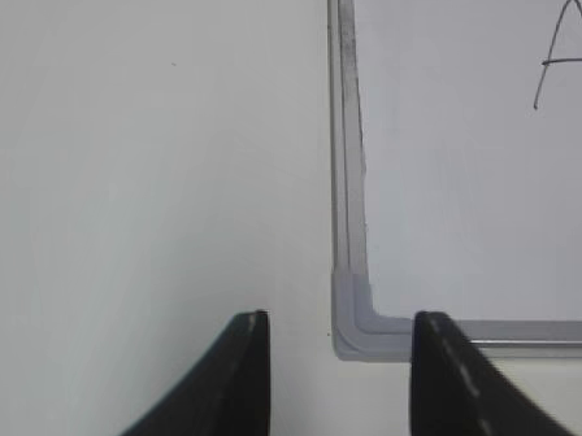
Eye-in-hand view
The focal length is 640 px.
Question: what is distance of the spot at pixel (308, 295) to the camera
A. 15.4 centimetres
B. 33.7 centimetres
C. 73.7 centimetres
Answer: B

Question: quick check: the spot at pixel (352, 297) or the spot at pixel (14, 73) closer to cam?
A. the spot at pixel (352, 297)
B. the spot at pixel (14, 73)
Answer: A

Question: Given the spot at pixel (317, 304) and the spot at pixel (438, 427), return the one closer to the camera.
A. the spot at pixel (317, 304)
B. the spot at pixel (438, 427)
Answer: B

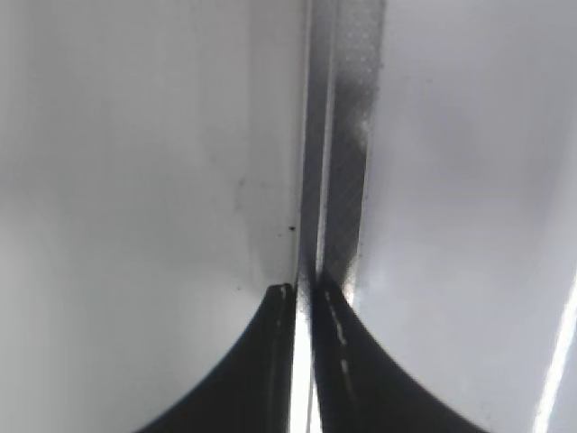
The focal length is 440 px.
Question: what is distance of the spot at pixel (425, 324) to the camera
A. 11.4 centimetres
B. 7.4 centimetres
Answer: A

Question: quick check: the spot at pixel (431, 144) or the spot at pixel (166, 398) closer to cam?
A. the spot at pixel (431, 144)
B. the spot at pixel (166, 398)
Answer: A

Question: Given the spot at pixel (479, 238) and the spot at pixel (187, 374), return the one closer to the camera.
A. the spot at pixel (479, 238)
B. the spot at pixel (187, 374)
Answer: A

